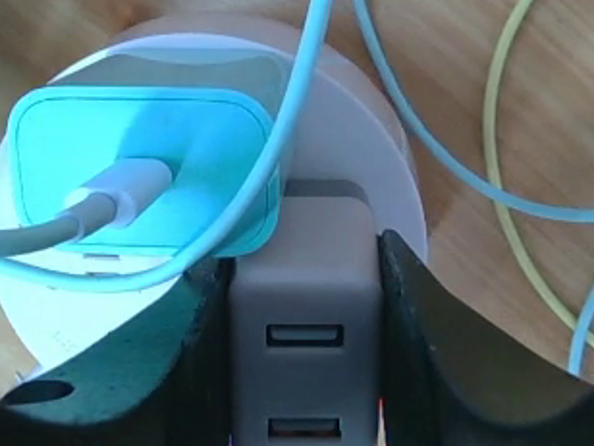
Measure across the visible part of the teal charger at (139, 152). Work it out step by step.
Actual span ≈ 3.9 cm
Endpoints: (12, 152), (259, 152)
Span in pixels = 259 - 12 = 247 px
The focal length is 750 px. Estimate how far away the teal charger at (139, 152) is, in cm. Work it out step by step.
Depth = focal length · actual span / span in pixels = 750 · 3.9 / 247 = 11.8 cm
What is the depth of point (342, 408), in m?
0.122
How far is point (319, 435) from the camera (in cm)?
12.5
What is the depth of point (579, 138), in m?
0.189
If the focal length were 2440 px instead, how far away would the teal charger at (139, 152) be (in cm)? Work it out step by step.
Depth = focal length · actual span / span in pixels = 2440 · 3.9 / 247 = 38.5 cm
